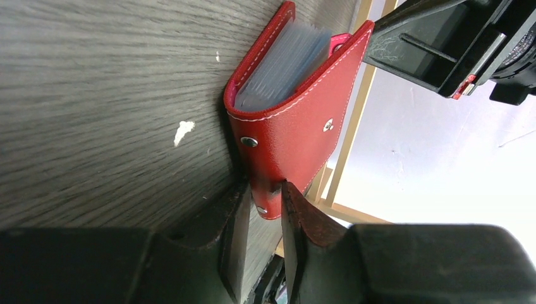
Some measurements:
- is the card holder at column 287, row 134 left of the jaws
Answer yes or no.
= No.
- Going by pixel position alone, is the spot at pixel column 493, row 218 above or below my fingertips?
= Below.
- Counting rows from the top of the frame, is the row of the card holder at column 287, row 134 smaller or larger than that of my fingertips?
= Smaller.
